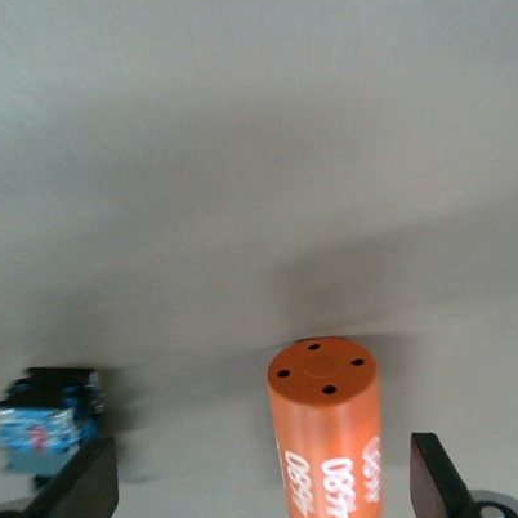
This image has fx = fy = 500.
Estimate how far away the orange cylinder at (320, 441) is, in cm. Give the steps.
Real size ≈ 4.2 cm
Endpoints: (278, 447), (379, 435)
Size in the image = √((379 - 278)² + (447 - 435)²) = 102 px
Depth = focal length · real size / size in the image = 500 · 4.2 / 102 = 20.6 cm
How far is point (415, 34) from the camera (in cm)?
17.0
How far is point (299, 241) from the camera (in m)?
0.204
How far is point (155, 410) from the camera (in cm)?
24.4
